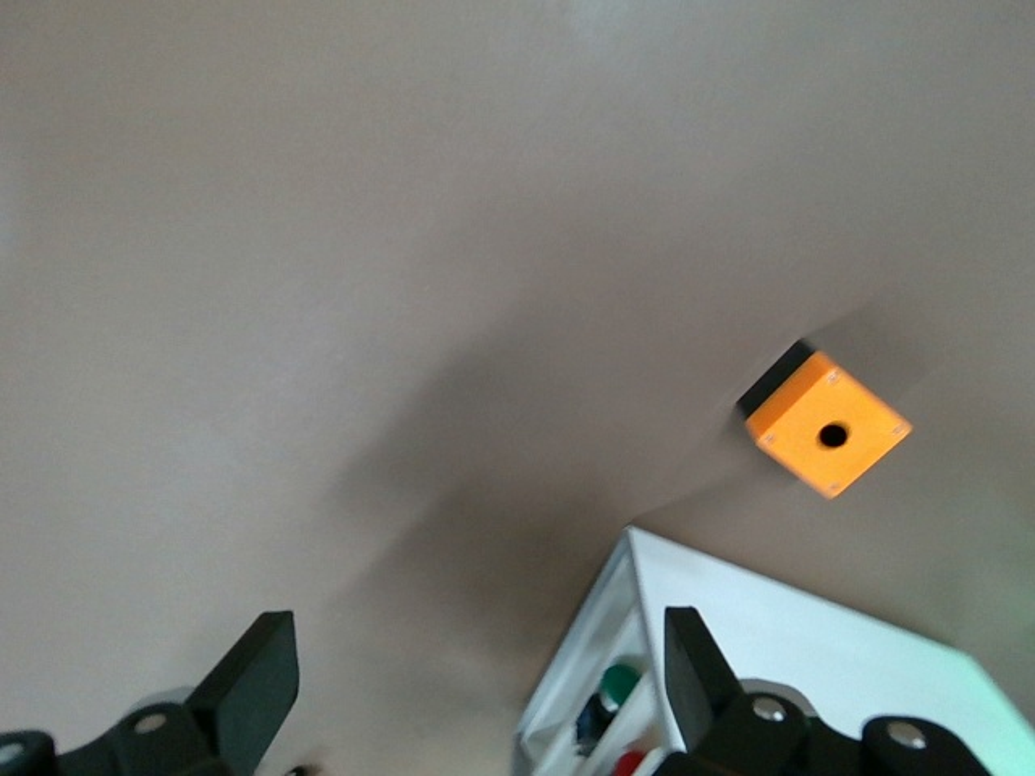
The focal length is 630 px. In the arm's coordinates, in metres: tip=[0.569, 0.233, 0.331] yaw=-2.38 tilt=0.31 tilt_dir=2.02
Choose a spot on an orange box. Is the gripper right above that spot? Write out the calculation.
Orange box: pixel (825, 424)
Where the gripper would land: (545, 293)
Offset right in the image ≈ 0.198 m
Offset up in the image ≈ -0.076 m
Image right, in the arm's axes = (cos(yaw), sin(yaw)) = (cos(-2.38), sin(-2.38)) = (-0.724, -0.690)
Image up, in the arm's axes = (-sin(yaw), cos(yaw)) = (0.690, -0.724)
Move = offset right × image right + offset up × image up = 0.198 × (-0.724, -0.690) + (-0.076) × (0.690, -0.724) = (-0.196, -0.082) m
Goal = tip + move = (0.569, 0.233) + (-0.196, -0.082) = (0.373, 0.151) m
Distance to move = √((-0.196)² + (-0.082)²) = 0.212 m
Lined up (within 0.02 m)? 0.212 ≥ 0.02, so no
